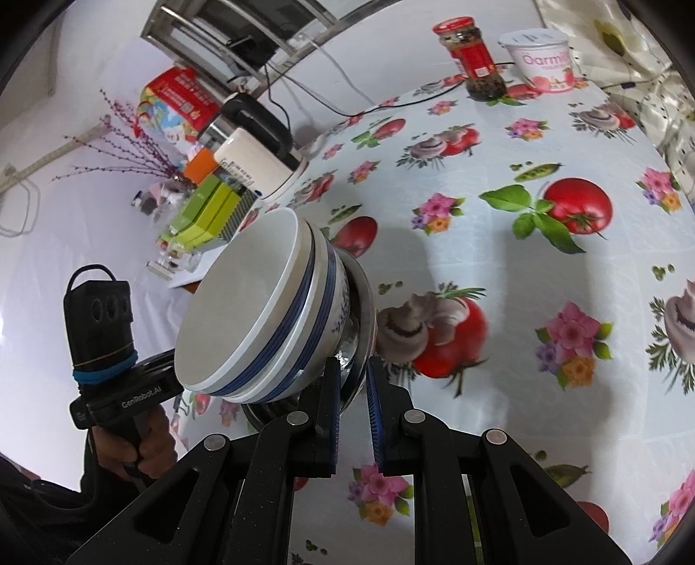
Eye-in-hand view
- camera to the surface at x=134, y=265 distance pls
- 95.3 cm
- camera to the surface at x=396, y=423 distance pls
- 7.6 cm
- camera to the surface at x=163, y=269 distance pls
- 102.9 cm
- camera to the surface at x=176, y=310 distance pls
- 111.6 cm
- camera to the surface at x=394, y=337 distance pls
- 21.7 cm
- camera to the surface at x=130, y=184 distance pls
- 88.7 cm
- How far do you reckon the surface at x=176, y=310 is from the surface at x=130, y=184?
- 67.7 cm
- Looking at this photo, what's the depth of the surface at x=411, y=461?
- 6.4 cm
